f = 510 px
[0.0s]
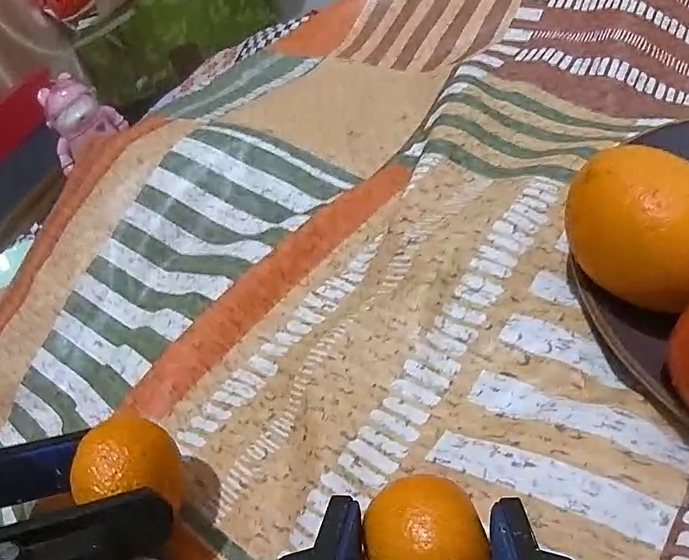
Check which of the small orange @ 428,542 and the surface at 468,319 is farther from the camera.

The surface at 468,319.

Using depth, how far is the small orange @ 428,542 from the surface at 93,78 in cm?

Roughly 166.1 centimetres.

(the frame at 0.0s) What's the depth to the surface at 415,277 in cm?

Roughly 18.9 centimetres.

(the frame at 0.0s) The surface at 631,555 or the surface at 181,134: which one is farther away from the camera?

The surface at 181,134.

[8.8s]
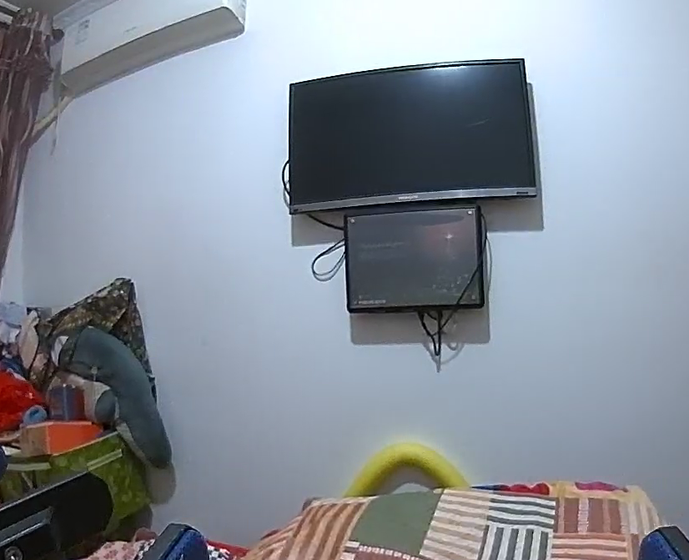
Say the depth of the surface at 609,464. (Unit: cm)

Roughly 130.8 centimetres.

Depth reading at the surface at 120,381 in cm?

Roughly 161.4 centimetres.

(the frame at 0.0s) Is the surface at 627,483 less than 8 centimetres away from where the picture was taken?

No.

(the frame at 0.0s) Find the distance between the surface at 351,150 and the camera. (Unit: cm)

Roughly 28.7 centimetres.

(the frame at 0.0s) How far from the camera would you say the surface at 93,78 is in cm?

Roughly 137.7 centimetres.

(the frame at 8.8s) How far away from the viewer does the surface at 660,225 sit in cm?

Roughly 130.7 centimetres.

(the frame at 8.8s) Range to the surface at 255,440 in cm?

Roughly 162.7 centimetres.

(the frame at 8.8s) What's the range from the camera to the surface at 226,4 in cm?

Roughly 160.5 centimetres.

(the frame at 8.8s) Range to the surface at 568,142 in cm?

Roughly 139.7 centimetres.

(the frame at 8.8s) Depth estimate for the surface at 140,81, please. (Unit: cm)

Roughly 185.6 centimetres.

